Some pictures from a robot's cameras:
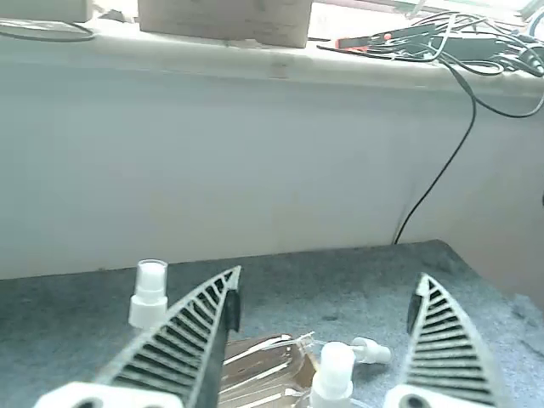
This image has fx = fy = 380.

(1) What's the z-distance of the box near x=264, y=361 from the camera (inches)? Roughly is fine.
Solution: 13 inches
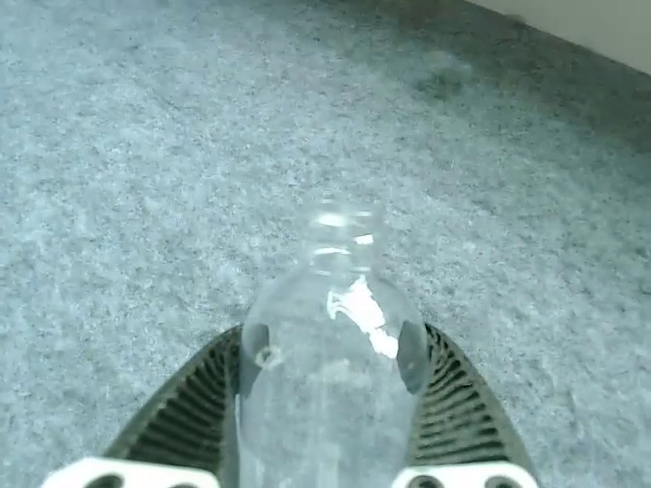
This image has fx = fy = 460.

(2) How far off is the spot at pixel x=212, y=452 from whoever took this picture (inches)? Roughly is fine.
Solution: 3 inches
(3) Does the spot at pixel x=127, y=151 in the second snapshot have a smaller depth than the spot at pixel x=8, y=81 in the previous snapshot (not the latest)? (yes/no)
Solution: Yes
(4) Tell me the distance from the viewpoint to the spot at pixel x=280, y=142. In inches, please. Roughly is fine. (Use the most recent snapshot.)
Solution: 12 inches
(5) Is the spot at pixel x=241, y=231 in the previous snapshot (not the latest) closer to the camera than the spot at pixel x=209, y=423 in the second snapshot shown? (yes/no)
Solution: No
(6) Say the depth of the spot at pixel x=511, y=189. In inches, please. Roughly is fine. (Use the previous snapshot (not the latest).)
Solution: 24 inches
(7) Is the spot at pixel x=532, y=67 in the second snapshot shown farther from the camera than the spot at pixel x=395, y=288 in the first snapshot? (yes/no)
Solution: No
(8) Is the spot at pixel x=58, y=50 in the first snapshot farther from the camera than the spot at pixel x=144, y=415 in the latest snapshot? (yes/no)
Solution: Yes
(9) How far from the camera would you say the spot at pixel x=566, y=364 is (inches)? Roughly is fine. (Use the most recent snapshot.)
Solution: 8 inches
